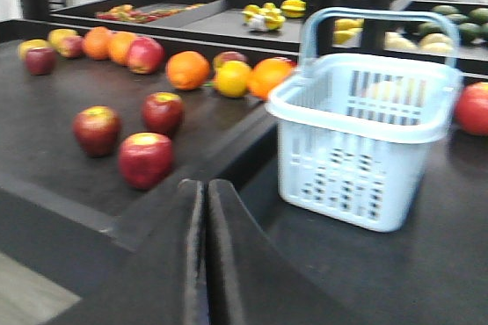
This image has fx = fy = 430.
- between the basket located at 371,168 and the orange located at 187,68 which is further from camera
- the orange
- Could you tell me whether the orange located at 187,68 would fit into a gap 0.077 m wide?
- no
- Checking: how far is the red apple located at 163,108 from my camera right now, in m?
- 0.749 m
